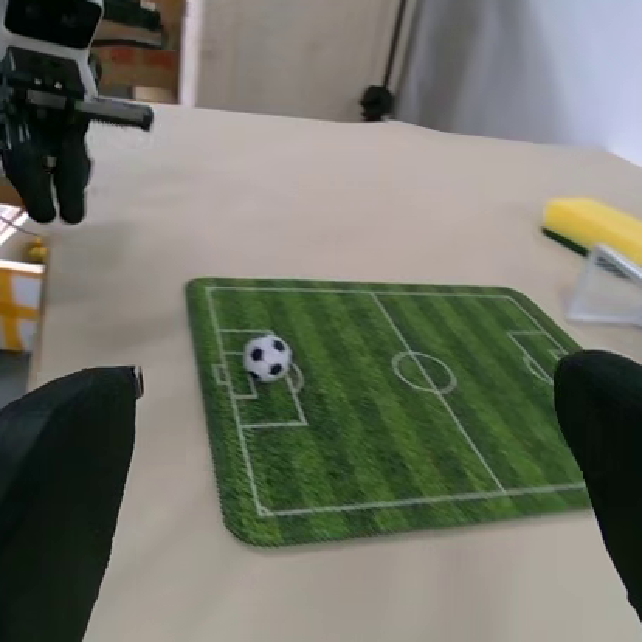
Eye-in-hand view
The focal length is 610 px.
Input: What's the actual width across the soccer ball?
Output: 2.3 cm
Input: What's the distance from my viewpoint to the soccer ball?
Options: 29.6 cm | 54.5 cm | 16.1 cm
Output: 29.6 cm
